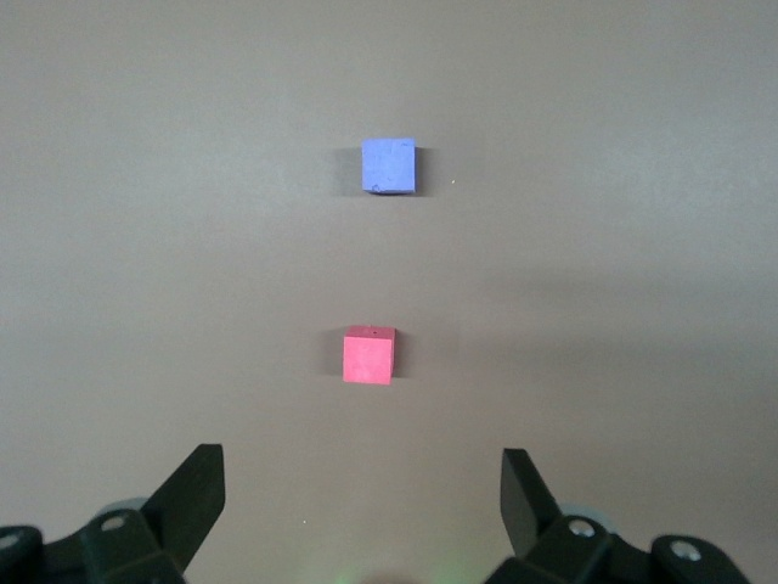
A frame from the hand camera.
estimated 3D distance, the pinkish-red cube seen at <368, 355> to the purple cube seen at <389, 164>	232 mm
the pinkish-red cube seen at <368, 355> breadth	64 mm
